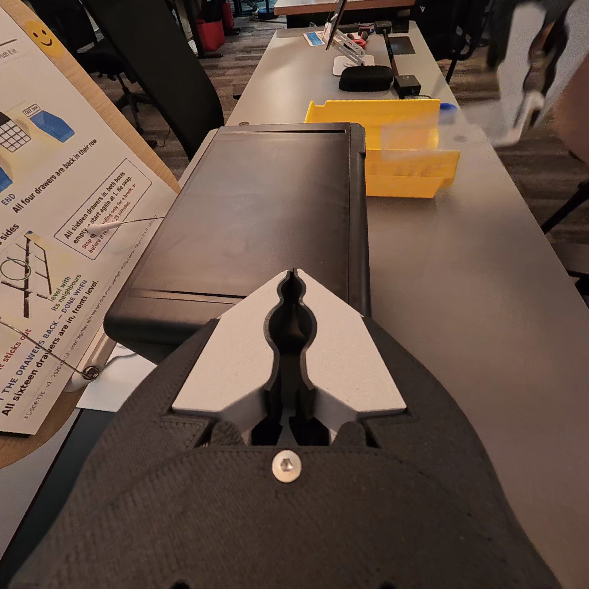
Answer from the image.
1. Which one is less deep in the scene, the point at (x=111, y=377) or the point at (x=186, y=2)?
the point at (x=111, y=377)
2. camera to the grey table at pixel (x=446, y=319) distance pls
~36.7 cm
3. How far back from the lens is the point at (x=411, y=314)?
~37.4 cm
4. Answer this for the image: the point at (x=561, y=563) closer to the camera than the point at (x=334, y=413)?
no
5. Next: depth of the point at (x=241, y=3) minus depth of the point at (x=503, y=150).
~275.2 cm
